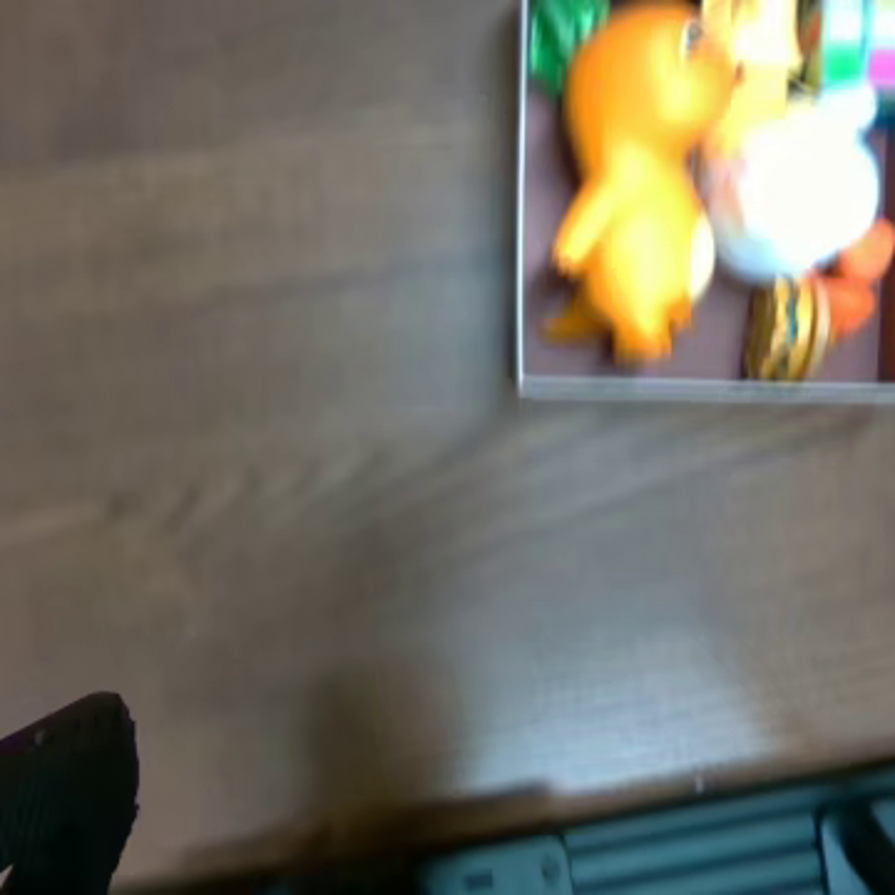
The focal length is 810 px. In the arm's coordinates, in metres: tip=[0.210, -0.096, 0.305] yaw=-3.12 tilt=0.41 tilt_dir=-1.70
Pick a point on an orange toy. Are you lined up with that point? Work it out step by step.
Orange toy: at (650, 78)
Where the gripper would land: (492, 481)
Gap right in the image ≈ 0.058 m
Gap up in the image ≈ 0.165 m
Image right, in the arm's axes = (cos(yaw), sin(yaw)) = (cos(-3.12), sin(-3.12)) = (-1.000, -0.022)
Image up, in the arm's axes = (-sin(yaw), cos(yaw)) = (0.022, -1.000)
Move = gap right · image right + gap up · image up = 0.058 · (-1.000, -0.022) + 0.165 · (0.022, -1.000) = (-0.054, -0.166) m
New position = tip + move = (0.210, -0.096) + (-0.054, -0.166) = (0.156, -0.262) m
Distance to move = √((-0.054)² + (-0.166)²) = 0.175 m
Lined up (within 0.02 m)? 0.175 ≥ 0.02, so no
